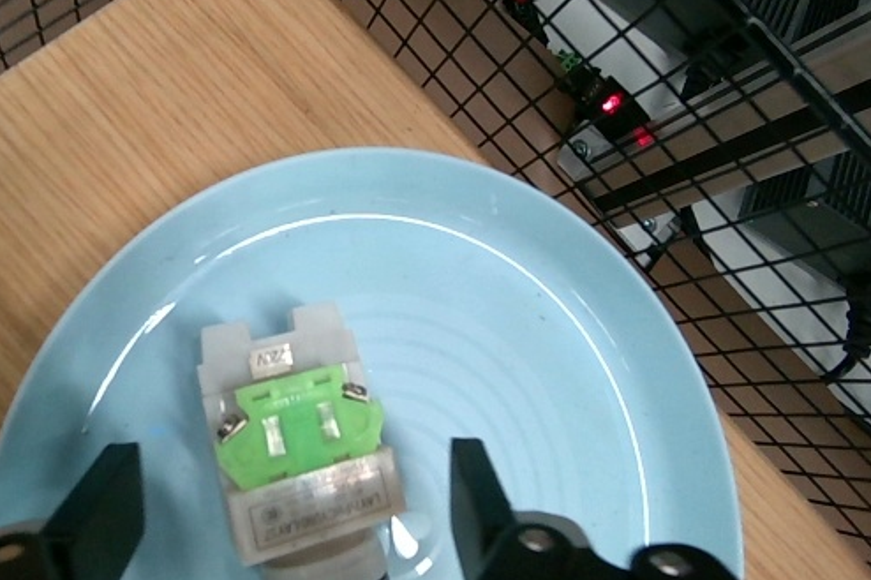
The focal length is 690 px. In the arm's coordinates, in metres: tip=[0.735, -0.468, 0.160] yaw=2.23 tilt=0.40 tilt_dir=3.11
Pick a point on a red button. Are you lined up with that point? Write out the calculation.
Red button: at (300, 432)
Where the gripper would land: (297, 468)
Offset right in the picture ≈ -0.004 m
Offset up in the picture ≈ 0.012 m
Picture right, in the arm's axes = (cos(yaw), sin(yaw)) = (cos(2.23), sin(2.23)) = (-0.612, 0.790)
Picture up, in the arm's axes = (-sin(yaw), cos(yaw)) = (-0.790, -0.612)
Move = offset right * picture right + offset up * picture up = -0.004 * (-0.612, 0.790) + 0.012 * (-0.790, -0.612) = (-0.007, -0.011) m
Target = tip + move = (0.735, -0.468) + (-0.007, -0.011) = (0.728, -0.479) m
Distance to move = sqrt((-0.007)^2 + (-0.011)^2) = 0.013 m
Lined up (within 0.02 m)? 0.013 < 0.02, so yes
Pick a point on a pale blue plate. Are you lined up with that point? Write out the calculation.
Pale blue plate: at (529, 344)
Where the gripper would land: (297, 468)
Offset right in the picture ≈ 0.068 m
Offset up in the picture ≈ 0.029 m
Picture right, in the arm's axes = (cos(yaw), sin(yaw)) = (cos(2.23), sin(2.23)) = (-0.612, 0.790)
Picture up, in the arm's axes = (-sin(yaw), cos(yaw)) = (-0.790, -0.612)
Move = offset right * picture right + offset up * picture up = 0.068 * (-0.612, 0.790) + 0.029 * (-0.790, -0.612) = (-0.065, 0.036) m
Target = tip + move = (0.735, -0.468) + (-0.065, 0.036) = (0.670, -0.432) m
Distance to move = sqrt((-0.065)^2 + 0.036^2) = 0.074 m
Lined up (within 0.02 m)? 0.074 >= 0.02, so no
